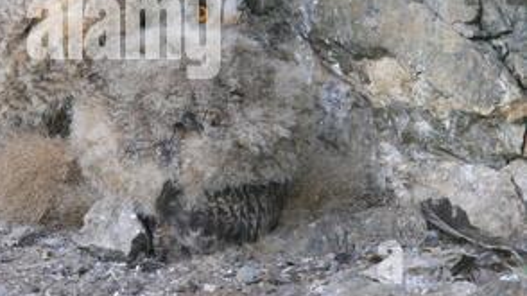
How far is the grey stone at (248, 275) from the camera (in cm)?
457.0
